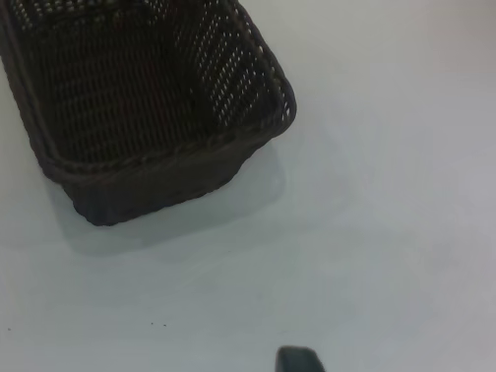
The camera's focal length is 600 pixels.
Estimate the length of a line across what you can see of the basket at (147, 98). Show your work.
True span ~ 18.7 cm
Edges: (23, 121), (263, 42)
Apparent span = sqrt((263 - 23)**2 + (121 - 42)**2) = 253 px
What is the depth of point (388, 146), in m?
0.549
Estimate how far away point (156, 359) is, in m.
0.441
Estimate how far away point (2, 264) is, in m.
0.478
